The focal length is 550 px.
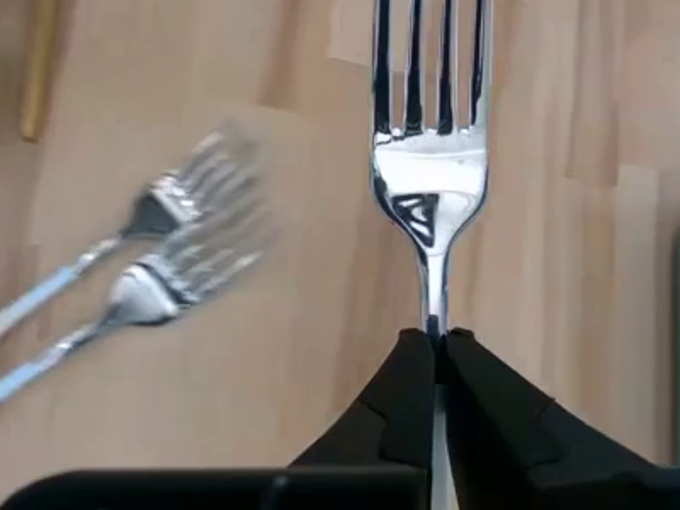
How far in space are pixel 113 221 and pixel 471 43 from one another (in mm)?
141

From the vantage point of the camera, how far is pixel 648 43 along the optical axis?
0.831 feet

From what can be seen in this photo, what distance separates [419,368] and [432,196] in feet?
0.13

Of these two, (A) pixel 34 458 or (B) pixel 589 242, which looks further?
(B) pixel 589 242

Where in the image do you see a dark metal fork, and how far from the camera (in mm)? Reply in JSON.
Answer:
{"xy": [432, 164], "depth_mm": 113}

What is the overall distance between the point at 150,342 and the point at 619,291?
19.3 cm

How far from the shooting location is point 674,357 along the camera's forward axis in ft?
0.77

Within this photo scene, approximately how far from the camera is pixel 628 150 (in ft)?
0.80

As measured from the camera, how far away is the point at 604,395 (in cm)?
22.6

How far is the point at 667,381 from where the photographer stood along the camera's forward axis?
23.2 cm

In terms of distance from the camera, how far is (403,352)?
0.09m

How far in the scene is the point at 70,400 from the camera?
0.19 m

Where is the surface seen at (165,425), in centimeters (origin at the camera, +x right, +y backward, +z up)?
(-5.9, -19.6, -5.9)

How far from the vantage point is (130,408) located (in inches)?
7.66

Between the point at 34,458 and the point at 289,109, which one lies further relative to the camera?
the point at 289,109

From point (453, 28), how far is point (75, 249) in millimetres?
148

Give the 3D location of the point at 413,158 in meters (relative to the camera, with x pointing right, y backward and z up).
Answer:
(0.015, -0.113, 0.020)

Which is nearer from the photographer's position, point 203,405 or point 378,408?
point 378,408
